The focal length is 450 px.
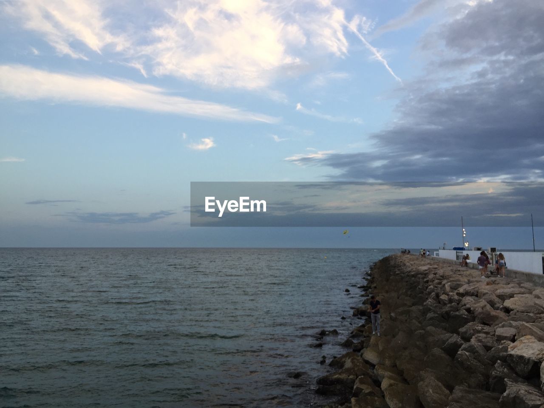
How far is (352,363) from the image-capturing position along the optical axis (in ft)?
37.9

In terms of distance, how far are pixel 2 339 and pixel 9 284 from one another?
3102 cm

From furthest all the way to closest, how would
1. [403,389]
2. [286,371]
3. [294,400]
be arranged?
1. [286,371]
2. [294,400]
3. [403,389]

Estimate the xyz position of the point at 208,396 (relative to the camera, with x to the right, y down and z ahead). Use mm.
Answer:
(-1696, 5112, 11875)

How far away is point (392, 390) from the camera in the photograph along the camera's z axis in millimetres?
8539

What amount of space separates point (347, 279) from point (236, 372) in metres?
41.3

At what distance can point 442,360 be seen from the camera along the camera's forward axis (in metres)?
9.27

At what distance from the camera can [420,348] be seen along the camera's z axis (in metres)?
11.2

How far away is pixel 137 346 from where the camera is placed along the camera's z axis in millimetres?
17547

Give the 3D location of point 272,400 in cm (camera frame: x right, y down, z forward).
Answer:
(2, 496, 1128)

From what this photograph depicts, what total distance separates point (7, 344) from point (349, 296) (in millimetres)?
23417

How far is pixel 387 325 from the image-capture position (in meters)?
14.4

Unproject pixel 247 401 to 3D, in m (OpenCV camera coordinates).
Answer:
(-0.63, 5.04, 11.42)

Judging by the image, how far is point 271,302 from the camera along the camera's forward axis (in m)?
30.3

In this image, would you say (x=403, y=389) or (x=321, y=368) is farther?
(x=321, y=368)

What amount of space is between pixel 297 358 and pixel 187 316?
10.9m

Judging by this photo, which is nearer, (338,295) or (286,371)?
(286,371)

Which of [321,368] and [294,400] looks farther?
[321,368]

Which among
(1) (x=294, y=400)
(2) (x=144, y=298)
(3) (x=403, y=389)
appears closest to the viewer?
(3) (x=403, y=389)

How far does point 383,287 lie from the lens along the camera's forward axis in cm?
3200

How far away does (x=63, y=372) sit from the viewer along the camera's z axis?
14.0 metres

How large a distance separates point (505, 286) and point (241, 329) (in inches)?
447

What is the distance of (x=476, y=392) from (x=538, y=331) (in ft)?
8.16
